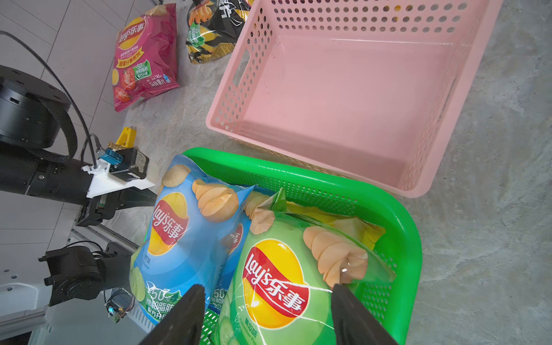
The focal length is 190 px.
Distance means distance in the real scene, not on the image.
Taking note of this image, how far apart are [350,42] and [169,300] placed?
1.552ft

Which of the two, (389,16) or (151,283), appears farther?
(389,16)

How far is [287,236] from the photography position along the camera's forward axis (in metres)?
0.187

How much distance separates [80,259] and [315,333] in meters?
0.451

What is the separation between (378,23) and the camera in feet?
1.045

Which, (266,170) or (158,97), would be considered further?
(158,97)

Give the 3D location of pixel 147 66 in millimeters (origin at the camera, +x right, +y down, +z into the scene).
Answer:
(-306, -270, 488)

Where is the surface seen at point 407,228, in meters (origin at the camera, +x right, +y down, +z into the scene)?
(0.139, 0.044, 0.193)

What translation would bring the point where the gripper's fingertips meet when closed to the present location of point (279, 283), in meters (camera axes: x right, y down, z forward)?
(0.010, 0.034, 0.077)

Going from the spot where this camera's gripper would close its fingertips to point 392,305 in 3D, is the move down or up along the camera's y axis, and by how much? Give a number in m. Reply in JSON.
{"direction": "down", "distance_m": 0.063}

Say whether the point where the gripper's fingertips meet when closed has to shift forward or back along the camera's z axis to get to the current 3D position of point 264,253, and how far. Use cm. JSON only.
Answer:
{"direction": "forward", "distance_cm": 8.9}

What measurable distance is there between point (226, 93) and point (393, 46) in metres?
0.297

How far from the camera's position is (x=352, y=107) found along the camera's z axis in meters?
0.331

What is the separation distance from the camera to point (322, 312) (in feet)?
0.529

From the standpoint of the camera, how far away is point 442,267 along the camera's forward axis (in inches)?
9.75

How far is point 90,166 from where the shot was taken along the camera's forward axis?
270 millimetres

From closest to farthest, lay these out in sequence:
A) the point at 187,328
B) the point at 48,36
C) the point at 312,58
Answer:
1. the point at 187,328
2. the point at 312,58
3. the point at 48,36

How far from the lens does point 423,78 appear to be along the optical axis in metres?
0.296

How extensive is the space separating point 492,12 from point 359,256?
0.916 feet

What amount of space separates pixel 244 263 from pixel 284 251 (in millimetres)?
43

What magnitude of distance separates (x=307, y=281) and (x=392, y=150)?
0.236 metres

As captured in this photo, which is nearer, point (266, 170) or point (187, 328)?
point (187, 328)

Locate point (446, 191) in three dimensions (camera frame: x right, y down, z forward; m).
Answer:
(0.240, 0.013, 0.260)

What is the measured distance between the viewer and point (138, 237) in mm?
488

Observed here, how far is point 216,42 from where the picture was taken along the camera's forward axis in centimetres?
44.5

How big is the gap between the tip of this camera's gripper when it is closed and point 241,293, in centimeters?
10.4

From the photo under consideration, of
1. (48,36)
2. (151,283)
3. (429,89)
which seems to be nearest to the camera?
(151,283)
